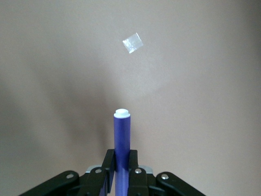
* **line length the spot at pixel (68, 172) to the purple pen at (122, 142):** 5 centimeters
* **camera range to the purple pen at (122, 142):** 15 centimeters
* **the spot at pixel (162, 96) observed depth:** 29 centimeters
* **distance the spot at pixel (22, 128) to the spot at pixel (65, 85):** 11 centimeters
